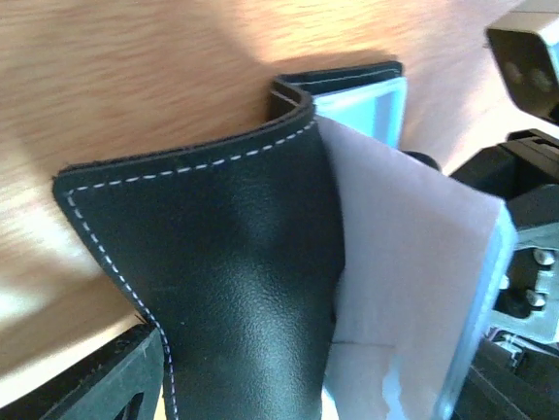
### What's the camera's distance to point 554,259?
around 13.7 cm

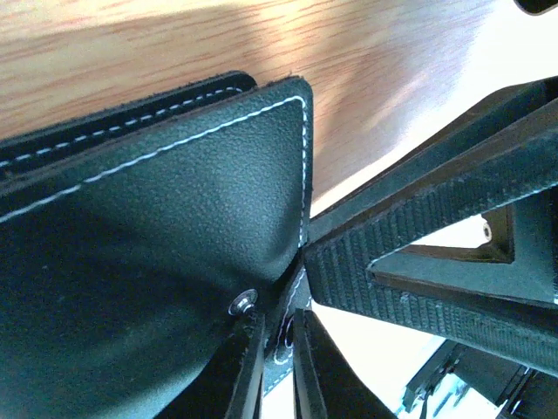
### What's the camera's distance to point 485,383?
around 37.0 cm

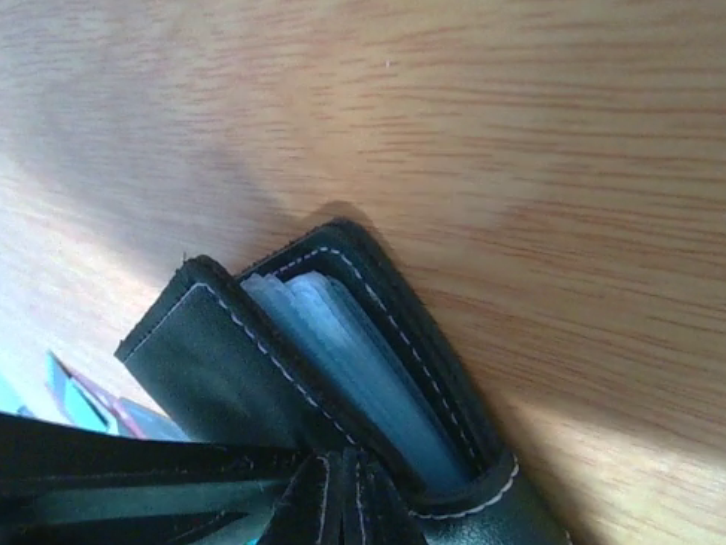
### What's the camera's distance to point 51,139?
around 12.9 cm

